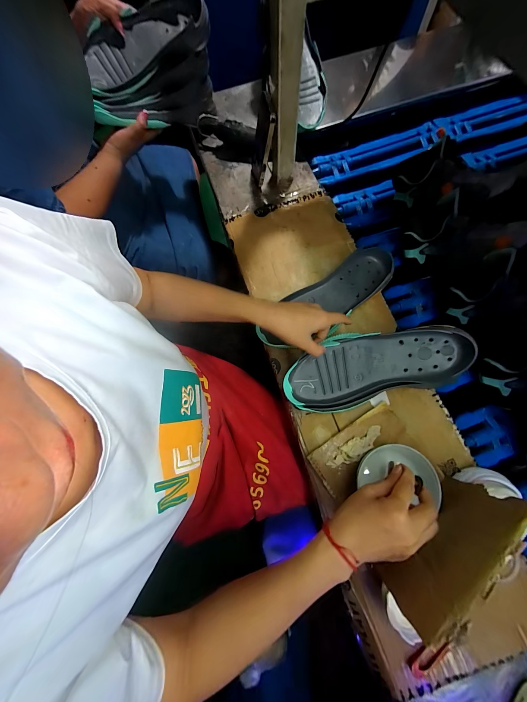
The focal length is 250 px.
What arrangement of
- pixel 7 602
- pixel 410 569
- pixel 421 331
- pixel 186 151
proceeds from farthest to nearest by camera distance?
pixel 186 151 → pixel 421 331 → pixel 410 569 → pixel 7 602

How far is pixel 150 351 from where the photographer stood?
25.6 cm

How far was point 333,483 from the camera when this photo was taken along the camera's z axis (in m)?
0.399

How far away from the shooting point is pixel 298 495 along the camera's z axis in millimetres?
458

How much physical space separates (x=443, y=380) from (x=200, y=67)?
815 millimetres

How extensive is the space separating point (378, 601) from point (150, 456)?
1.340 ft

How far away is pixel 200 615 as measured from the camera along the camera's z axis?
0.282m

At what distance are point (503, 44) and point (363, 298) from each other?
0.310 metres

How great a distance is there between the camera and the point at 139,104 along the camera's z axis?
1.816 ft

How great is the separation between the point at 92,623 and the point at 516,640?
0.545 m

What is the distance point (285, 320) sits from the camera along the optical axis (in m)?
0.351

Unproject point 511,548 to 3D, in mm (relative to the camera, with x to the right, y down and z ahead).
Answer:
(231, 184, 229)

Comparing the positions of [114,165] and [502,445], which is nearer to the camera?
[502,445]

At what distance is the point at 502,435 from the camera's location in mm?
453

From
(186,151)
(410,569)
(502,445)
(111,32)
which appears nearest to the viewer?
(410,569)

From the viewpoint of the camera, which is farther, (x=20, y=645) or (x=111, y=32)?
(x=111, y=32)

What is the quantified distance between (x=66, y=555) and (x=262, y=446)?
0.322 metres

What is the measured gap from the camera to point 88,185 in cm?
53.3

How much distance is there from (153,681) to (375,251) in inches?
24.75

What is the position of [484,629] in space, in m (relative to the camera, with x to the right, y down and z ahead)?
(0.316, 0.398, 0.353)

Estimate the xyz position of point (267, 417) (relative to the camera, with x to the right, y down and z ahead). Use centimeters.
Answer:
(0.8, 13.1, 49.5)

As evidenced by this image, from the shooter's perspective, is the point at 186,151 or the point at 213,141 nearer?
the point at 213,141

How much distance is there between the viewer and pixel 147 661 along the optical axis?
21.4cm
